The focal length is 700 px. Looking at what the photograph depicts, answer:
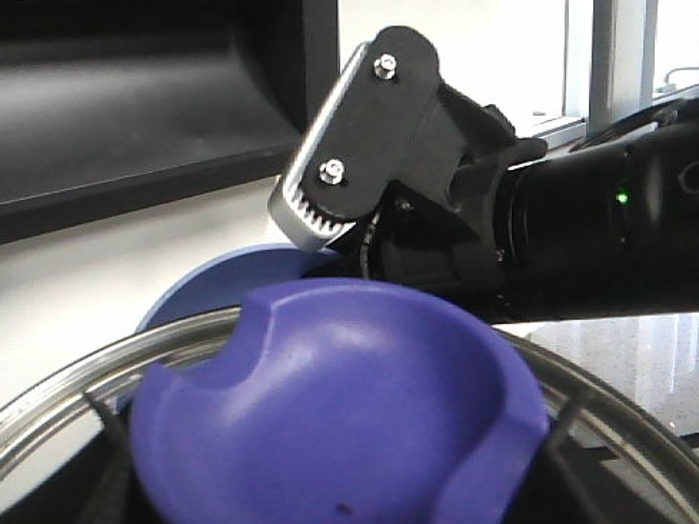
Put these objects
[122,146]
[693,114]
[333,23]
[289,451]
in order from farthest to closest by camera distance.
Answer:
[333,23]
[122,146]
[693,114]
[289,451]

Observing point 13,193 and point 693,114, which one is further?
point 13,193

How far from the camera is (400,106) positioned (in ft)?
0.711

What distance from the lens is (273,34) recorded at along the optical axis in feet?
1.547

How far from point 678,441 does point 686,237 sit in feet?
0.192

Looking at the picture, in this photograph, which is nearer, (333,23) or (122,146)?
(122,146)

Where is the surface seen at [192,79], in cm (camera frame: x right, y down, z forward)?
(-10.2, -11.9, 45.5)

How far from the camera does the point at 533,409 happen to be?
10.8 centimetres

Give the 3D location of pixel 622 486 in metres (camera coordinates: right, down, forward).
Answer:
(0.035, 0.028, 0.092)

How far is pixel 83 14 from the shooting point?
1.324ft

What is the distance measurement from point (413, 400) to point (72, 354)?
0.394 meters

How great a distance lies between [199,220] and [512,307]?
318 mm

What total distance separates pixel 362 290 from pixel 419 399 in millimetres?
24

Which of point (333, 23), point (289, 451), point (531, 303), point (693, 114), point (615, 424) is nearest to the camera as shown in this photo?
point (289, 451)

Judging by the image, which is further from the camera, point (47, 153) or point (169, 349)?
point (47, 153)

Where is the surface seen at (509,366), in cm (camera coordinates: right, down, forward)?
(2.6, 1.7, 11.6)

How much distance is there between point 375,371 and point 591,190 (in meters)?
0.124

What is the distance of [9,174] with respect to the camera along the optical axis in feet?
1.181

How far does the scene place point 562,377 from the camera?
0.191 m

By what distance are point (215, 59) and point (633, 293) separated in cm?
34.3

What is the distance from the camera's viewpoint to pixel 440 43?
2.186 ft

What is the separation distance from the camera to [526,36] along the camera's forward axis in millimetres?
766

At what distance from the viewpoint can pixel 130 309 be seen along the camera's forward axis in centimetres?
48.6
